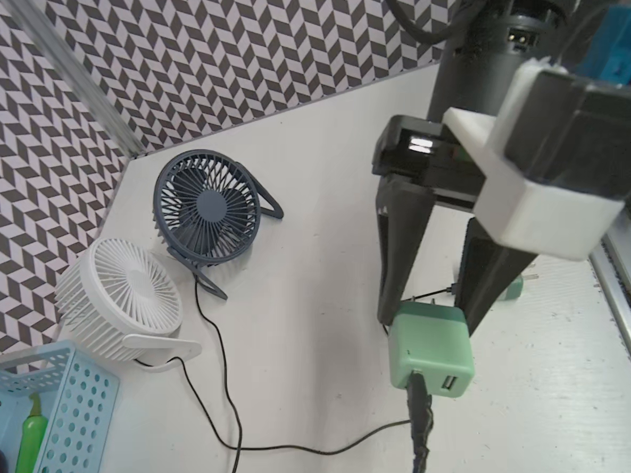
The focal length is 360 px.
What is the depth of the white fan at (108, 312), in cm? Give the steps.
Real span: about 12.7 cm
Edges: (68, 330), (175, 285)
Span in pixels = sqrt((175 - 68)^2 + (330 - 285)^2) = 116 px
Depth = focal length * real span / span in pixels = 360 * 12.7 / 116 = 39.4 cm
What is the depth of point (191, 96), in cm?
67.2
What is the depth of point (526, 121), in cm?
11.3
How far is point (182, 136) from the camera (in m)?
0.737
